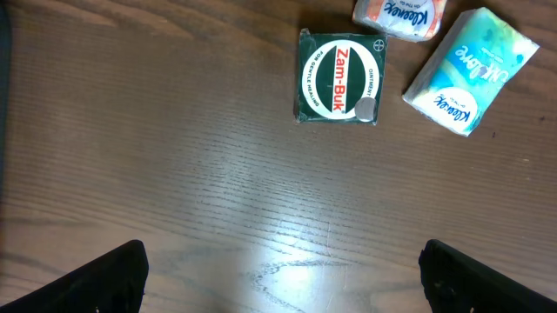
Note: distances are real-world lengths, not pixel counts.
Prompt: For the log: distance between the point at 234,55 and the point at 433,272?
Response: approx. 7.8 inches

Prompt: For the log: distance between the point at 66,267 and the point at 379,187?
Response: approx. 12.5 inches

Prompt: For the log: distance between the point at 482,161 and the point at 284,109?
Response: approx. 6.9 inches

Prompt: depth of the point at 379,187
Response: approx. 9.8 inches

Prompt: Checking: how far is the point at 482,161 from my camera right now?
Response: approx. 9.4 inches

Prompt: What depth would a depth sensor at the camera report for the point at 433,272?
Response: approx. 3.3 inches

